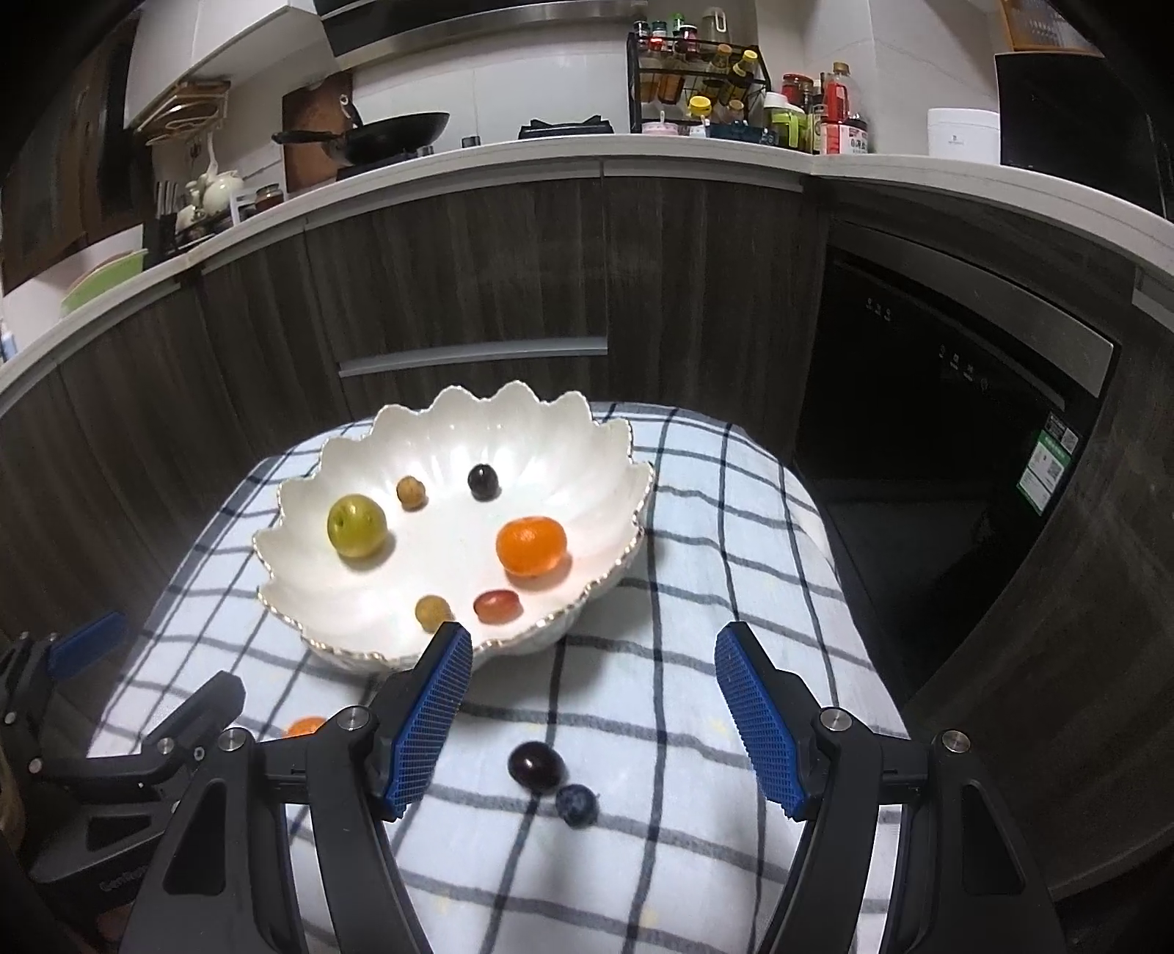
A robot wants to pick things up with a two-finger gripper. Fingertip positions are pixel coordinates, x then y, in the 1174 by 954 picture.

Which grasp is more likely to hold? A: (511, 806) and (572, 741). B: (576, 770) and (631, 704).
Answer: A

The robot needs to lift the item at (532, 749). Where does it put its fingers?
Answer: [[495, 754], [620, 819]]

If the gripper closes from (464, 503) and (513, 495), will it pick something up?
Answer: No

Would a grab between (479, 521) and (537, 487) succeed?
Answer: No

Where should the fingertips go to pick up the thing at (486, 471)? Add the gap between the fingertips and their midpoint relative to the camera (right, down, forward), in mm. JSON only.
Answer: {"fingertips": [[460, 492], [509, 484]], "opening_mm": 43, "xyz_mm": [-91, -15, 372]}

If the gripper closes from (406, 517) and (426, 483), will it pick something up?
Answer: Yes

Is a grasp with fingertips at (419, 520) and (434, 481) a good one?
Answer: No

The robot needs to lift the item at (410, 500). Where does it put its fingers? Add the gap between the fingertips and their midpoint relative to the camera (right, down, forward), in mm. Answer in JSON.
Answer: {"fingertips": [[387, 511], [441, 489]], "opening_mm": 51, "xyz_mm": [-152, -5, 365]}

